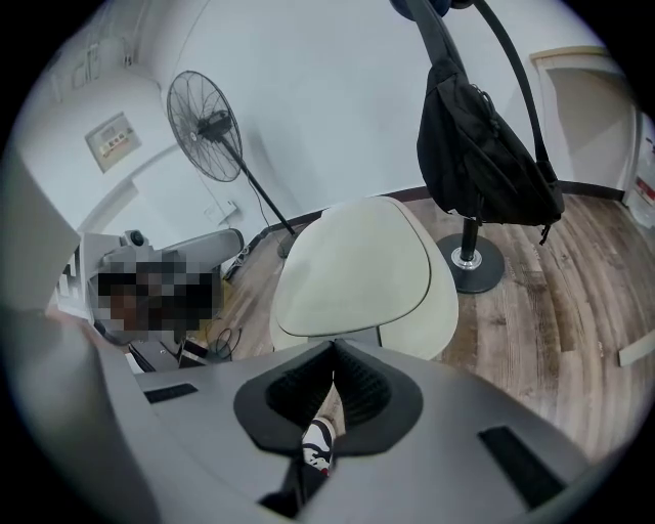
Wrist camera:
<question>please estimate depth for point 225,321
Tell me briefly.</question>
<answer>Depth: 43.0 inches.</answer>
<question>please estimate depth for point 328,206
Tell me briefly.</question>
<answer>Depth: 52.1 inches.</answer>
<question>please estimate depth for point 392,177
Tell me briefly.</question>
<answer>Depth: 36.3 inches.</answer>
<question>please estimate depth for point 288,158
Tell me briefly.</question>
<answer>Depth: 42.6 inches.</answer>
<question>please estimate depth for point 356,142
Tell me briefly.</question>
<answer>Depth: 32.7 inches.</answer>
<question>please estimate depth for point 260,139
Tell me briefly.</question>
<answer>Depth: 39.7 inches.</answer>
<question>Please give distance of point 260,139 from point 392,177. Answer in a sentence.</question>
<answer>I get 42.4 inches.</answer>
<question>Straight-line distance, point 328,206 to point 225,321? Tell me briefly.</question>
<answer>Somewhere around 51.7 inches.</answer>
